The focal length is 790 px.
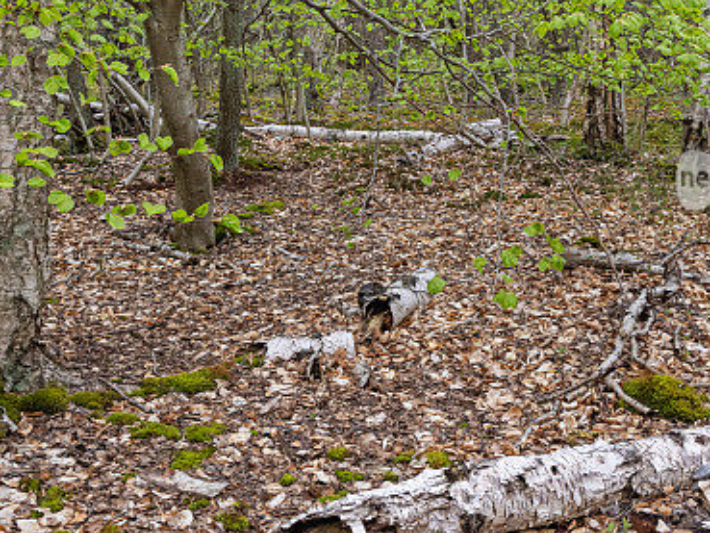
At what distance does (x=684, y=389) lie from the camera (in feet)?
18.2

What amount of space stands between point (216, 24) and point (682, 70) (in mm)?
10569

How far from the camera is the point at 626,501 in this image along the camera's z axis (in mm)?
4498

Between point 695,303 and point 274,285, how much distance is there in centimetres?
397

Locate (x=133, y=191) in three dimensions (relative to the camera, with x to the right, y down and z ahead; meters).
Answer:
(-3.06, -1.06, 10.80)

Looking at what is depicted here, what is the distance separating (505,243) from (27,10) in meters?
6.47

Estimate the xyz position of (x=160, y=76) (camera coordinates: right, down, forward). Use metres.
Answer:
(-2.18, -2.15, 8.63)

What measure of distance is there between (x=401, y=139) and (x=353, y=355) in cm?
807

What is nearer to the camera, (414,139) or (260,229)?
(260,229)

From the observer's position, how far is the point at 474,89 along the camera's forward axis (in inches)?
154

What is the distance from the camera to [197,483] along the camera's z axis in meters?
4.72

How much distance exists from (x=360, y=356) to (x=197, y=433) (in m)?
1.70

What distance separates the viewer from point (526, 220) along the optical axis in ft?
30.4

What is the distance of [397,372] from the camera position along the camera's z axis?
6.27 metres

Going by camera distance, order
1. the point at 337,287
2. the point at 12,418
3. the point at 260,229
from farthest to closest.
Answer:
the point at 260,229, the point at 337,287, the point at 12,418

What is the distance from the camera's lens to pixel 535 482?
4330 mm

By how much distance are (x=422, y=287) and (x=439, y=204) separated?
341 centimetres

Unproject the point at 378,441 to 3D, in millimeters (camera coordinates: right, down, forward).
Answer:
(143, 1102, 5234)

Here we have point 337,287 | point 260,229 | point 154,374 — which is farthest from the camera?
point 260,229

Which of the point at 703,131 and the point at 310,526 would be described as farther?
the point at 703,131

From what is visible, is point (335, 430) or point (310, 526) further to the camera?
point (335, 430)

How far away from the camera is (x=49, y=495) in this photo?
4458mm

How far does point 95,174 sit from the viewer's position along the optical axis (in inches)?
442
